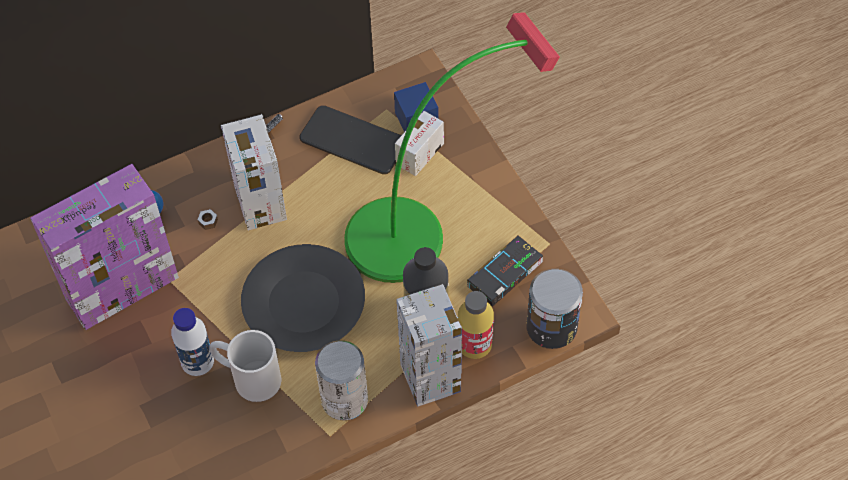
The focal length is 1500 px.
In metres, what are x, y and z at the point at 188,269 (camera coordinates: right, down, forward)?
(-0.351, 0.044, 2.242)

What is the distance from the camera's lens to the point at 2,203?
2.671 metres

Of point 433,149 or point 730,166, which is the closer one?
point 433,149

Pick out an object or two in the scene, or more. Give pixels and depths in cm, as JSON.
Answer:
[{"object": "plate", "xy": [303, 297], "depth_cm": 220.9}, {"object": "box", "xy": [254, 172], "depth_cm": 215.9}]

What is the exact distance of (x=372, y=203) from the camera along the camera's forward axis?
7.474 ft

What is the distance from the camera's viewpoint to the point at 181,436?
2100 mm

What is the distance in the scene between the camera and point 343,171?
2332 mm

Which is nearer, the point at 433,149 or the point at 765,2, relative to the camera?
the point at 433,149

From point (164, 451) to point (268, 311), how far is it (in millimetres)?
255

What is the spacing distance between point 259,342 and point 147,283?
0.692ft

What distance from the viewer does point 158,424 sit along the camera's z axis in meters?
2.111

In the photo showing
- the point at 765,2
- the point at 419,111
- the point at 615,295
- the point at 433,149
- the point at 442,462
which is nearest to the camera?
the point at 419,111

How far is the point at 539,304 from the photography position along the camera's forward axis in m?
2.078

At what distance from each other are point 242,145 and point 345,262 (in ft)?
0.757

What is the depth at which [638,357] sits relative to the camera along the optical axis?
314.3 centimetres

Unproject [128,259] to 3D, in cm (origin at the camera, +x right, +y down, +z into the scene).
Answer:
(-41.7, 2.8, 212.2)

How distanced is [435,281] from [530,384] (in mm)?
1079

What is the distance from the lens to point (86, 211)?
203.1 cm
